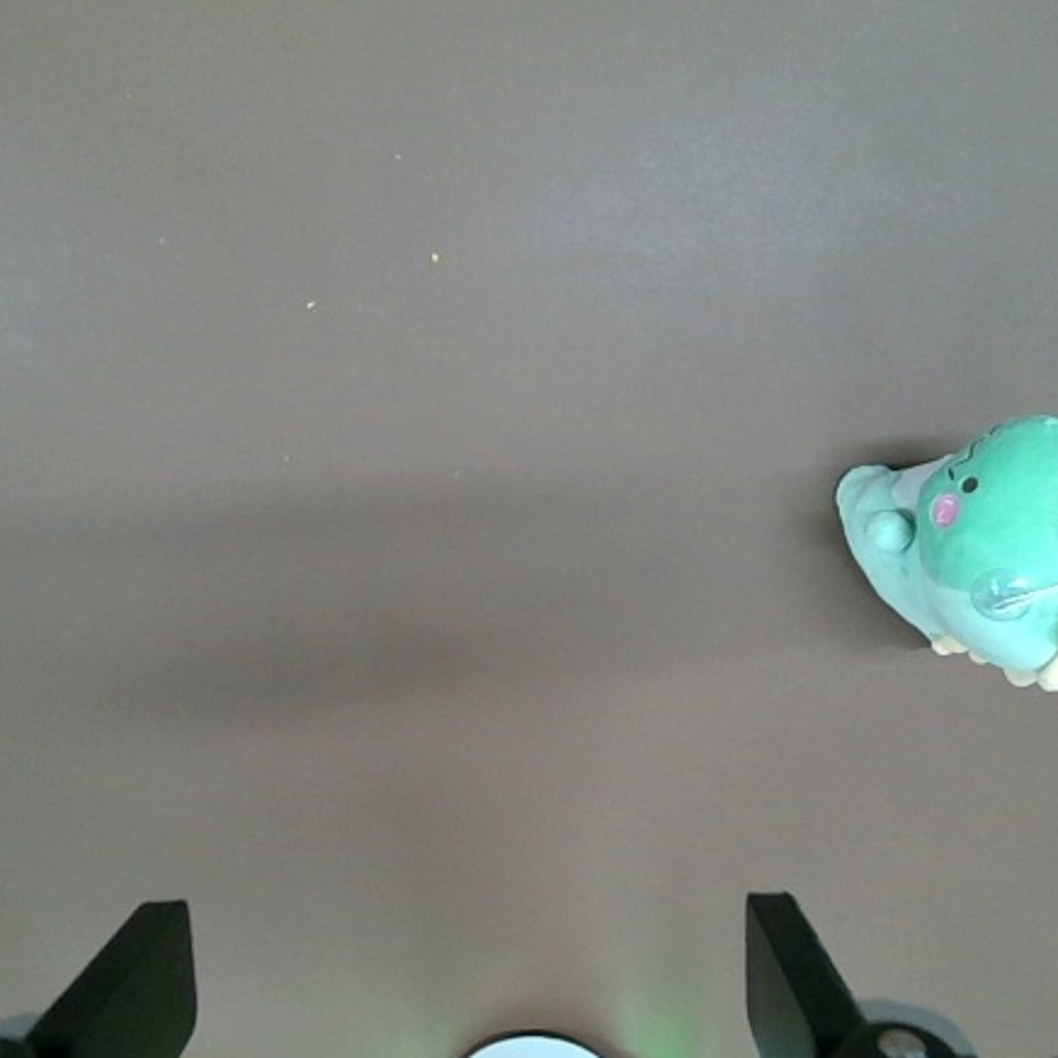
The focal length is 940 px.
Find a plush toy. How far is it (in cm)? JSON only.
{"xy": [1008, 544], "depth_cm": 43.3}
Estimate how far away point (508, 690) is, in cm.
64.1
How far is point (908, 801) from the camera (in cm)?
65.3
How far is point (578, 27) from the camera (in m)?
0.54
